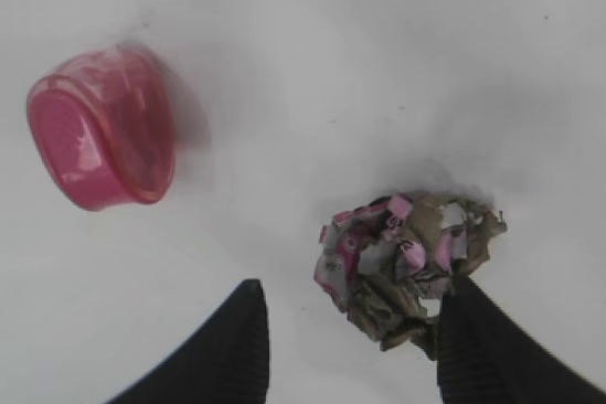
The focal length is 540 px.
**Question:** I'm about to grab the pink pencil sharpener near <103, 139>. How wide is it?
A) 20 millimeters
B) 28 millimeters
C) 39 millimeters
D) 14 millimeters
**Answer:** C

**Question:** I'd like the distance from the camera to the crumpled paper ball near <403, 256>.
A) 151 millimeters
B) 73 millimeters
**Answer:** A

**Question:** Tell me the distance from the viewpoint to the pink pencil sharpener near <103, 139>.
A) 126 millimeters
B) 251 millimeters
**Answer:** A

